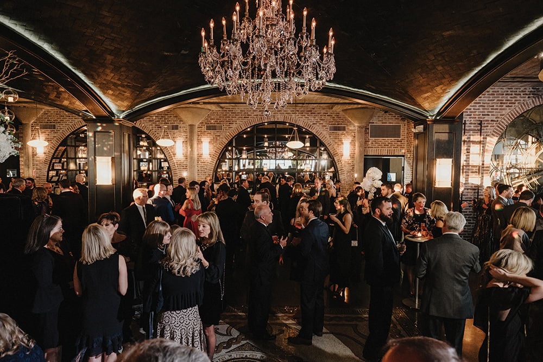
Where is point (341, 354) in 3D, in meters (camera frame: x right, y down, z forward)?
(0.73, 1.81, 3.48)

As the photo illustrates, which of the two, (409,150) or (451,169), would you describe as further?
(409,150)

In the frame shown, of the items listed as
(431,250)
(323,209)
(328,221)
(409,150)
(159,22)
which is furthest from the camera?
(409,150)

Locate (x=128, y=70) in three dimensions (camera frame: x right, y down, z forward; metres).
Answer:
(-2.60, -2.01, 6.11)

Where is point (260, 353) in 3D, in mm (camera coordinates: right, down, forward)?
(-111, 1806, 3508)

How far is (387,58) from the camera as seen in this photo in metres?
5.81

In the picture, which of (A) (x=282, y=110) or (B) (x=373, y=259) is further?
(A) (x=282, y=110)

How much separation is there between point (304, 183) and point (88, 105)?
7613mm

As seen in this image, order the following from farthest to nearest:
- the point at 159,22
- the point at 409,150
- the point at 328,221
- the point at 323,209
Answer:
1. the point at 409,150
2. the point at 323,209
3. the point at 328,221
4. the point at 159,22

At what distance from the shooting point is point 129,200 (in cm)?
780

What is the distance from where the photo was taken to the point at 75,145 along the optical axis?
12758 millimetres

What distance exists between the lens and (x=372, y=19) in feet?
15.5

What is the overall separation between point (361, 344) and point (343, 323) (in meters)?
0.54

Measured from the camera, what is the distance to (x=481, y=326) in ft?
8.65

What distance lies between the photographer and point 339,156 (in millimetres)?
12078

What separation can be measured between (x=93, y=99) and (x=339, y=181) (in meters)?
7.05

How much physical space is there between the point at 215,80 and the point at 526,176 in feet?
29.8

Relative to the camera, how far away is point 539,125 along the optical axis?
9.13m

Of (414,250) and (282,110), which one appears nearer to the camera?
(414,250)

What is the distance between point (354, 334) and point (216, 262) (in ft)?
6.52

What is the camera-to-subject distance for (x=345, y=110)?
11562 mm

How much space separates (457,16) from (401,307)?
157 inches

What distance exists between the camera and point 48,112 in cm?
1234
